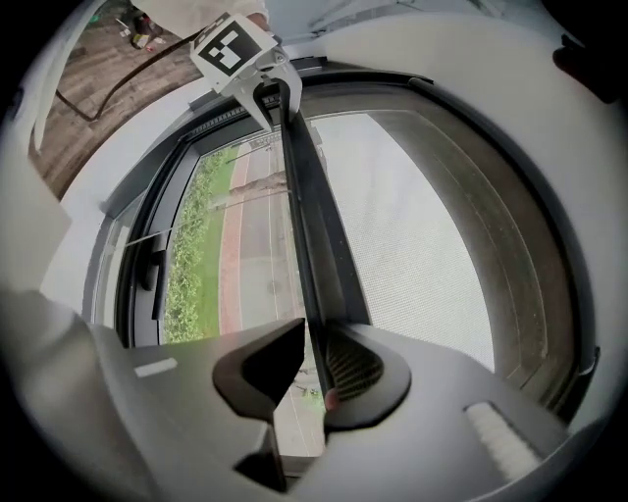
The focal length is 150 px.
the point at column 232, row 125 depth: 12.6 in
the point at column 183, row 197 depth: 11.9 in
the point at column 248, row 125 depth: 13.0 in
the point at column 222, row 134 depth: 13.1 in
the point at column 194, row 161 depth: 13.4 in
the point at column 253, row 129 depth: 13.5 in
